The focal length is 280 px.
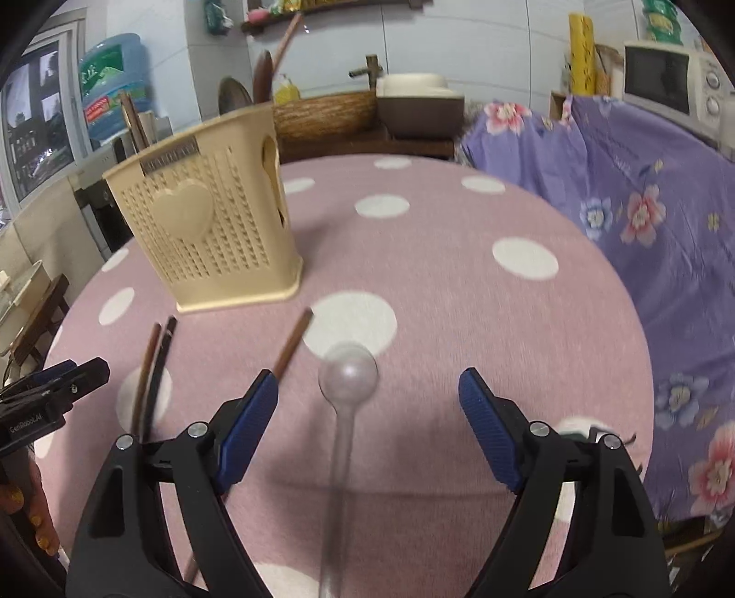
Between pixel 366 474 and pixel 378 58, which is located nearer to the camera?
pixel 366 474

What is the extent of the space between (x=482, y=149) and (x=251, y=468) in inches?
29.89

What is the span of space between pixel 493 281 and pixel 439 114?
1.842 ft

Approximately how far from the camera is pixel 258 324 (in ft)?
0.712

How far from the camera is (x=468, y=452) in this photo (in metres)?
0.129

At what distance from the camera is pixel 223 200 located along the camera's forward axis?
16.8 centimetres

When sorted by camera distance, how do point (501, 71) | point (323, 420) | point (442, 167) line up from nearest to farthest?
point (323, 420) → point (442, 167) → point (501, 71)

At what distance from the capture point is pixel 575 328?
179 mm

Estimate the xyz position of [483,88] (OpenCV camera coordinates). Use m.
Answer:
(0.464, -0.835, 0.835)

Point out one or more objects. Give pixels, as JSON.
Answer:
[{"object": "clear spoon", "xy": [345, 396]}]

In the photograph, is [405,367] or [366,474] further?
[405,367]

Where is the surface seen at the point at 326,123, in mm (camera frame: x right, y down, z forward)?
(-118, -490, 687)

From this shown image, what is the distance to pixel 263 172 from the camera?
0.167 m

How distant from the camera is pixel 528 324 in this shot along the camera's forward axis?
7.42 inches

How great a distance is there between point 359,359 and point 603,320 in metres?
0.208

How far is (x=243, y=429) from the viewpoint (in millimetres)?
75

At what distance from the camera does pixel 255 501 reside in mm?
116

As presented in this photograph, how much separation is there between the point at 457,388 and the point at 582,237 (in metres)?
0.269
